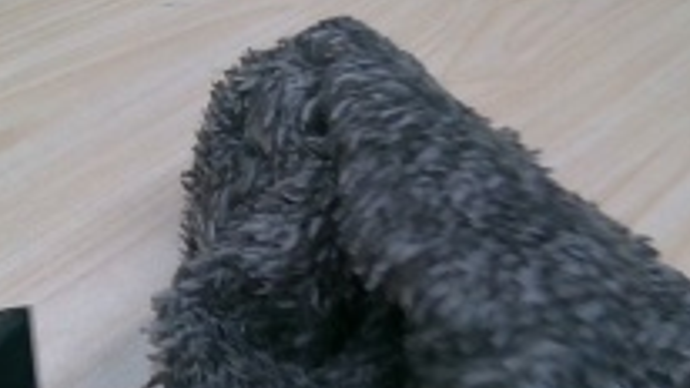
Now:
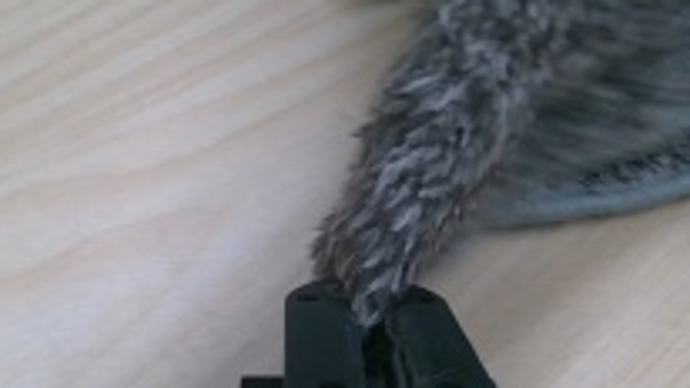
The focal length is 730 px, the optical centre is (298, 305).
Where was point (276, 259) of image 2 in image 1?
out of view
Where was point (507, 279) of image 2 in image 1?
out of view
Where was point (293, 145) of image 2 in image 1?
out of view
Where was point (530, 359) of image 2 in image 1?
out of view
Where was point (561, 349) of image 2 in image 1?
out of view
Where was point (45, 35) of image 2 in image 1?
out of view
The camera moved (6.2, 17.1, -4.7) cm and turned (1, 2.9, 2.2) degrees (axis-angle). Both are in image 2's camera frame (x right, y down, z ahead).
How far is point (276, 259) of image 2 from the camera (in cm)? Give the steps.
Match in image 1: out of view, so can't triangulate
Depth ≈ 14.4 cm
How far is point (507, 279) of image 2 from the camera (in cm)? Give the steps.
Match in image 1: out of view, so can't triangulate
Depth ≈ 14.7 cm
